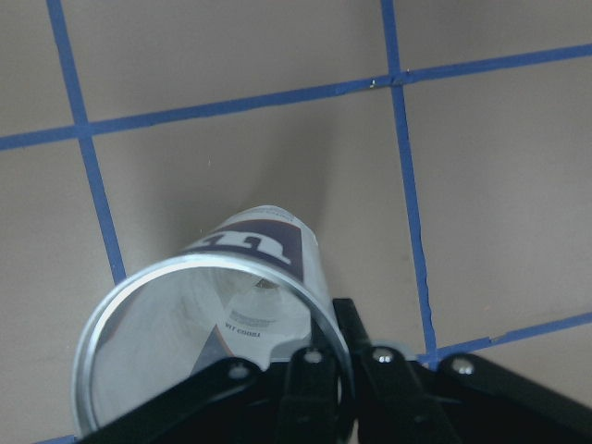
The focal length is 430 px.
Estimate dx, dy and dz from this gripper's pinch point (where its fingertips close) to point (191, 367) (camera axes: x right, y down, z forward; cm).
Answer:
(-6.2, 2.7, 3.4)

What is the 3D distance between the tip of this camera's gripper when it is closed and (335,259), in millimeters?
197

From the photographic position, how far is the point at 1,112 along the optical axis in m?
0.308

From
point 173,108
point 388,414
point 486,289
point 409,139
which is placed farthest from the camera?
point 486,289

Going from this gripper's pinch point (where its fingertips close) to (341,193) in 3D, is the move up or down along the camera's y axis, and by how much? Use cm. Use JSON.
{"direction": "up", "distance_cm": 6.0}

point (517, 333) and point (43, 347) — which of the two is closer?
point (43, 347)

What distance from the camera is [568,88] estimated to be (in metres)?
0.365

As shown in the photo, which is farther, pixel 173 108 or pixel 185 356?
pixel 173 108

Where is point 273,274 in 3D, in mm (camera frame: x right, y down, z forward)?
(-9, 16, 132)

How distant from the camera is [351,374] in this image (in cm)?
12.5

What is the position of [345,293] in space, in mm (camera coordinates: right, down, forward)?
(35, 61, 361)

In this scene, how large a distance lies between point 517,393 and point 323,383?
44mm

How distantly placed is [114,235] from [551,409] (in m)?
0.310

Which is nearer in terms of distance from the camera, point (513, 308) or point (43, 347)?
point (43, 347)

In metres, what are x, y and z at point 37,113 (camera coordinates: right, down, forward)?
(-0.192, -0.078, 0.312)

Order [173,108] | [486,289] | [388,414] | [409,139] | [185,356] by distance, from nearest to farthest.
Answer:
[388,414]
[185,356]
[173,108]
[409,139]
[486,289]

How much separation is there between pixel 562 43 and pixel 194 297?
0.360m

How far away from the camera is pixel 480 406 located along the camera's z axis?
9.7 centimetres

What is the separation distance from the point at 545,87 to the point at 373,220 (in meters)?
0.184

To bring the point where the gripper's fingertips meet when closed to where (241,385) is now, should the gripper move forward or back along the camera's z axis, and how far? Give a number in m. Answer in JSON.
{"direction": "back", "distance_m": 0.055}

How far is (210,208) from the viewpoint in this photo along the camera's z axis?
33.7 centimetres

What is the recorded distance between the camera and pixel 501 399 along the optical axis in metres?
0.095

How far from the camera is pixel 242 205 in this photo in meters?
0.339

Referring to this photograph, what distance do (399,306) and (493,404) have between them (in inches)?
10.98

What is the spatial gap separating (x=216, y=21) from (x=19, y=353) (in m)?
0.294

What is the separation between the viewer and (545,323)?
39.0cm

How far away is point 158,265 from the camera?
14.4cm
